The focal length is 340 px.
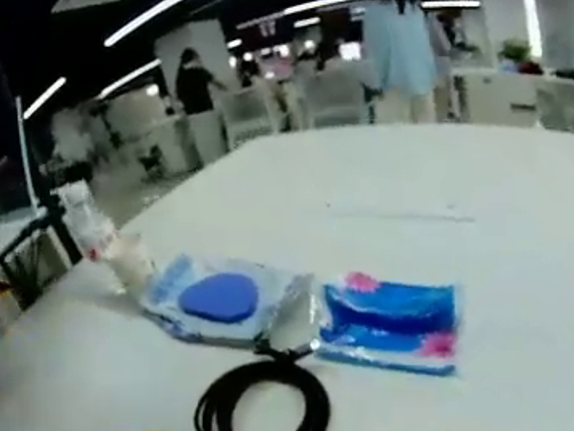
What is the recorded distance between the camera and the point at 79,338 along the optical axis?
1.291 feet

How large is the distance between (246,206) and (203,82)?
296.3 cm

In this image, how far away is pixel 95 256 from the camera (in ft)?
1.450

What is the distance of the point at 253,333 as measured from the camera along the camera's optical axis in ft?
1.048

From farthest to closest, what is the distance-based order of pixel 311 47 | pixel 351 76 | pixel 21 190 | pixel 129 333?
1. pixel 311 47
2. pixel 351 76
3. pixel 21 190
4. pixel 129 333

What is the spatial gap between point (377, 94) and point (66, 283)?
95.49 inches

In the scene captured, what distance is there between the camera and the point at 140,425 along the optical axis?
24.9cm

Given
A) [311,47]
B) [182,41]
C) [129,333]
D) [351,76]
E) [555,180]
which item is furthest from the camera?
[182,41]

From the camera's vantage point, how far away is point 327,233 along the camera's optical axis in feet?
1.570

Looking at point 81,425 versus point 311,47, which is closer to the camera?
point 81,425

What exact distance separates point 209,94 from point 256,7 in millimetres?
1619

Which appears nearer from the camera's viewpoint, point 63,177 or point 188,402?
point 188,402

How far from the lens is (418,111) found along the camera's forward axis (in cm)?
234.9

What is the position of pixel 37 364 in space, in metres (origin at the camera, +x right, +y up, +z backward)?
(-0.365, -0.194, -0.360)

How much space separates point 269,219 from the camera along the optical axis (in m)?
0.573

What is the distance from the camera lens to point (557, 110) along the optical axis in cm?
233.5

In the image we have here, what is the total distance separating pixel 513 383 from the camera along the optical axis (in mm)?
201

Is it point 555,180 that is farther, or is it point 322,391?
point 555,180

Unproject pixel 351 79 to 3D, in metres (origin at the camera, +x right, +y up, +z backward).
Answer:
(0.481, 1.061, -2.451)

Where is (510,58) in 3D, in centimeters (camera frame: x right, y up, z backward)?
(218.6, 170.3, -263.6)

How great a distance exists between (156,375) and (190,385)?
48 millimetres

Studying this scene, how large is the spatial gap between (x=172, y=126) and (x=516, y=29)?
184.14 inches

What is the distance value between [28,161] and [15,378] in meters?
0.402
